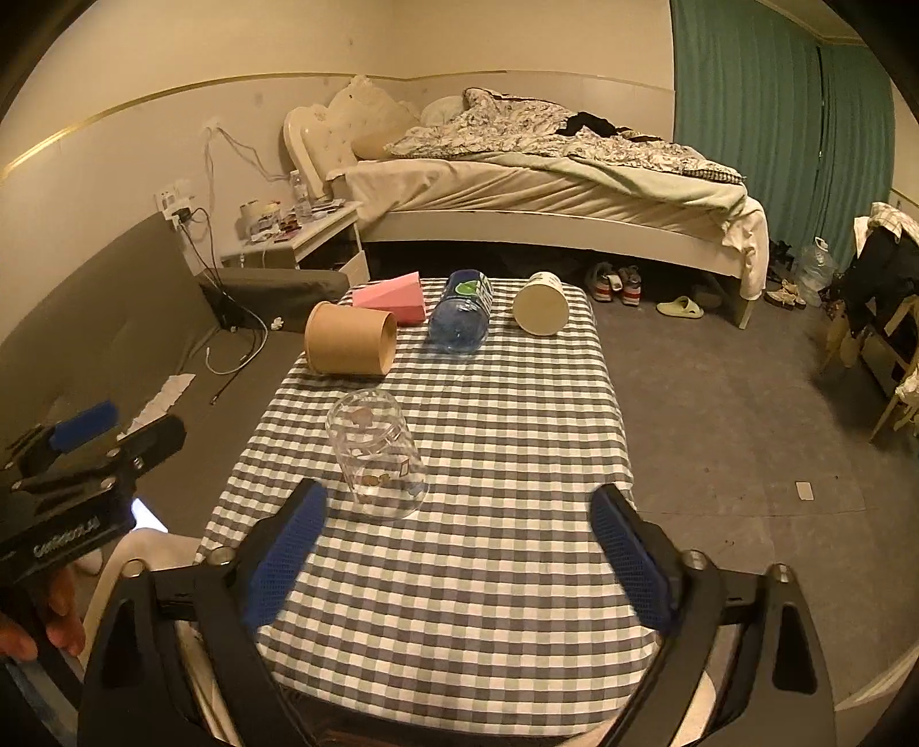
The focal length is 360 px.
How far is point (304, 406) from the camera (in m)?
0.382
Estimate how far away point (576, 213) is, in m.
1.215
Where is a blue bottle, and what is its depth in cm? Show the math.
Location: (458, 328)
Edges: (435, 307), (489, 315)
Size in the image = sqrt((489 - 435)**2 + (315 - 307)**2) = 55 px
Real size ~ 6.3 cm
Distance = focal length * real size / size in the image = 360 * 6.3 / 55 = 41.2 cm
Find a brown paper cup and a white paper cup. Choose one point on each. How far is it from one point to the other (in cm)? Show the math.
Brown paper cup: pixel (343, 338), depth ~ 36.5 cm
White paper cup: pixel (540, 304), depth ~ 42.6 cm
Offset in the image plane ~ 23.1 cm
Depth offset = 42.6 - 36.5 = 6.1 cm
Straight-line distance = sqrt(offset in the image plane**2 + depth offset**2) = sqrt(23.1**2 + 6.1**2) = 23.9 cm
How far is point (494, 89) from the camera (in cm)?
197.9
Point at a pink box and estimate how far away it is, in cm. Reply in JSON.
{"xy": [400, 296], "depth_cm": 45.5}
